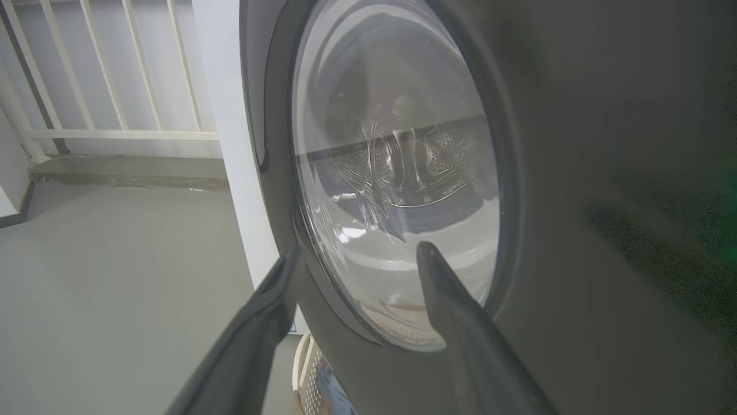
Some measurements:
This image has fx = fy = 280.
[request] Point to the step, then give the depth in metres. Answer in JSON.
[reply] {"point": [127, 173], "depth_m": 1.254}
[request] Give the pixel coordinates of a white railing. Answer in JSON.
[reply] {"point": [106, 70]}
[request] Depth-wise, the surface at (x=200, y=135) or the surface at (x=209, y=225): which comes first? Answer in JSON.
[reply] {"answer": "surface at (x=209, y=225)"}
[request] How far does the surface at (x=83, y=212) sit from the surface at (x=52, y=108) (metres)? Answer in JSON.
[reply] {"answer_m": 0.586}
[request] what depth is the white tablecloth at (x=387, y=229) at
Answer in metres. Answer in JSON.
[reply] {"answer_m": null}
